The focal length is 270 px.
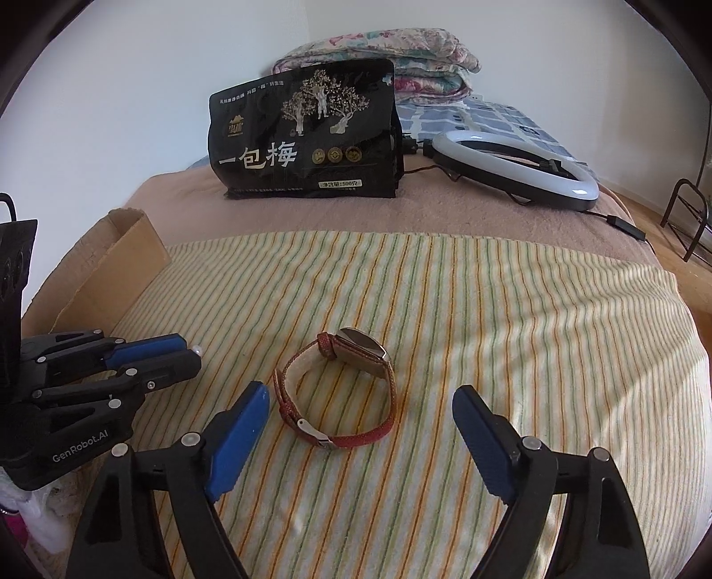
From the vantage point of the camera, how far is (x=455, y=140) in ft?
1.115

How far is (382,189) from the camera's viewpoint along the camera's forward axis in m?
0.261

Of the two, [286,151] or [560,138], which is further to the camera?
[560,138]

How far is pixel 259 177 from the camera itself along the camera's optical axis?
27.9 cm

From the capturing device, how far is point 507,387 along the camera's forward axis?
125mm

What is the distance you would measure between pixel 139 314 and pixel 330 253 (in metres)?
0.188

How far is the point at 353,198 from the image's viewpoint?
27.4 cm

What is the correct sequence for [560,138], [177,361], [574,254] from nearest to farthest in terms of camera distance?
[177,361], [574,254], [560,138]

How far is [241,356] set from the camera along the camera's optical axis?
0.513 ft

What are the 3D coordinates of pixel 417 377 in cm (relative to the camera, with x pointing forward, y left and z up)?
(13.6, -3.1, -3.5)

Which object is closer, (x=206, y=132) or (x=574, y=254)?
(x=574, y=254)

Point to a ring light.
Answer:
(516, 169)

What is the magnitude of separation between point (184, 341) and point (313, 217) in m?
0.165

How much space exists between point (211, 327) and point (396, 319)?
127 mm

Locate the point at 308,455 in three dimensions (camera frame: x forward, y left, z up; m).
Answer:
(0.117, 0.024, -0.070)

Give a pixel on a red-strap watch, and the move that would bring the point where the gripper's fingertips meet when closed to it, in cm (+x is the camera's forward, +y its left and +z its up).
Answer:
(338, 388), offset (1.0, 1.1, -0.4)

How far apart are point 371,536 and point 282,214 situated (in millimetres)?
278

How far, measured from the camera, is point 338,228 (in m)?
0.235

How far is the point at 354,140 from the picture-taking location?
22.8 centimetres
